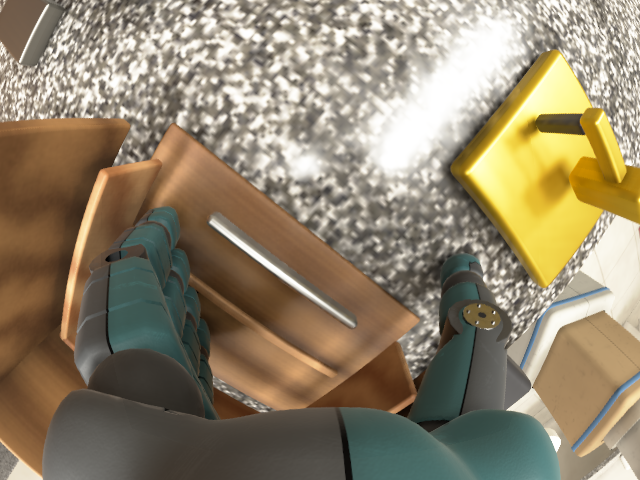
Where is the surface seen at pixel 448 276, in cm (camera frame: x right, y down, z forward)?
(7.8, 2.2, 15.6)

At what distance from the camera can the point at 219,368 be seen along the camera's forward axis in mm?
212

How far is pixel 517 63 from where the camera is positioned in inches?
5.13

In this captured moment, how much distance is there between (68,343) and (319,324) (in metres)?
0.180

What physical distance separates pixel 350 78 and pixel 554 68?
13.9cm

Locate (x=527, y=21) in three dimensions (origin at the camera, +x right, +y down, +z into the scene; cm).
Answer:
(15.0, -15.8, 11.7)

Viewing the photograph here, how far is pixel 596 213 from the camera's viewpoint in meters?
0.142

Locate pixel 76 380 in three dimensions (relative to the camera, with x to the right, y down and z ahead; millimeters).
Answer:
(-159, 92, 116)

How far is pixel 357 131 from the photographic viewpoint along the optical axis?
0.499 feet

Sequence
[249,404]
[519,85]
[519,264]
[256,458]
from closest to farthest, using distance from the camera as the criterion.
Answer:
[256,458]
[519,85]
[519,264]
[249,404]

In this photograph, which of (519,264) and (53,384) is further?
(519,264)

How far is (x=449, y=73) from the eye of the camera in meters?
0.137

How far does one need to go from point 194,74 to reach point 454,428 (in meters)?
0.199

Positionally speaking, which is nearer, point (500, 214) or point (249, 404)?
point (500, 214)

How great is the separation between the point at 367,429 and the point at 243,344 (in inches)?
7.62

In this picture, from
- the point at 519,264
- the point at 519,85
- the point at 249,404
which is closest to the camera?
the point at 519,85

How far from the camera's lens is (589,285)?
1.385 ft

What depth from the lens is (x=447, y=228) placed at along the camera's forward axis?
0.171 m

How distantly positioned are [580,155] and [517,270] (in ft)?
0.336

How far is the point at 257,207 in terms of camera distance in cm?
16.5

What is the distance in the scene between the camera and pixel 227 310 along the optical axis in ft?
0.605

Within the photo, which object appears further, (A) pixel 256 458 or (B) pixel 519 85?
(B) pixel 519 85

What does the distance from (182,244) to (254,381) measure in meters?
0.132
